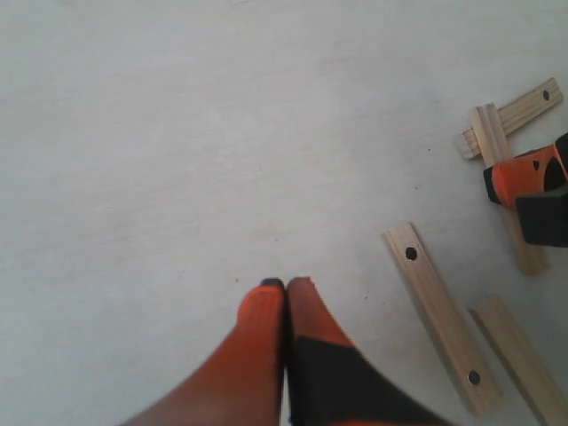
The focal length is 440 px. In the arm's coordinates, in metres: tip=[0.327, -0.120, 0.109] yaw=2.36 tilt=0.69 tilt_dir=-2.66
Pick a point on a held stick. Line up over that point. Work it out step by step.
Held stick: at (490, 133)
Spot straight below the gripper: (229, 316)
Gap right in the image ≈ 0.177 m
Gap up in the image ≈ 0.124 m
Image right, in the arm's axes = (cos(yaw), sin(yaw)) = (cos(2.36), sin(2.36)) = (-0.710, 0.704)
Image up, in the arm's axes = (-sin(yaw), cos(yaw)) = (-0.704, -0.710)
Move = gap right * image right + gap up * image up = 0.177 * (-0.710, 0.704) + 0.124 * (-0.704, -0.710) = (-0.213, 0.037) m
Target = tip + move = (0.327, -0.120) + (-0.213, 0.037) = (0.114, -0.083) m
Length of the move = sqrt((-0.213)^2 + 0.037^2) = 0.216 m
Lined up to begin with (within 0.02 m)? 0.216 >= 0.02, so no
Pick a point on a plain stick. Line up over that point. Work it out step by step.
Plain stick: at (524, 359)
Spot straight below the gripper: (229, 316)
Gap right in the image ≈ 0.175 m
Gap up in the image ≈ -0.023 m
Image right, in the arm's axes = (cos(yaw), sin(yaw)) = (cos(2.36), sin(2.36)) = (-0.710, 0.704)
Image up, in the arm's axes = (-sin(yaw), cos(yaw)) = (-0.704, -0.710)
Move = gap right * image right + gap up * image up = 0.175 * (-0.710, 0.704) + (-0.023) * (-0.704, -0.710) = (-0.108, 0.140) m
Target = tip + move = (0.327, -0.120) + (-0.108, 0.140) = (0.219, 0.020) m
Length of the move = sqrt((-0.108)^2 + 0.140^2) = 0.177 m
Lined up to begin with (within 0.02 m)? 0.177 >= 0.02, so no
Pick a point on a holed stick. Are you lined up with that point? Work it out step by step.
Holed stick: at (441, 316)
Spot straight below the gripper: (229, 316)
Gap right in the image ≈ 0.124 m
Gap up in the image ≈ 0.002 m
Image right, in the arm's axes = (cos(yaw), sin(yaw)) = (cos(2.36), sin(2.36)) = (-0.710, 0.704)
Image up, in the arm's axes = (-sin(yaw), cos(yaw)) = (-0.704, -0.710)
Move = gap right * image right + gap up * image up = 0.124 * (-0.710, 0.704) + 0.002 * (-0.704, -0.710) = (-0.089, 0.086) m
Target = tip + move = (0.327, -0.120) + (-0.089, 0.086) = (0.238, -0.034) m
Length of the move = sqrt((-0.089)^2 + 0.086^2) = 0.124 m
Lined up (within 0.02 m)? 0.124 >= 0.02, so no
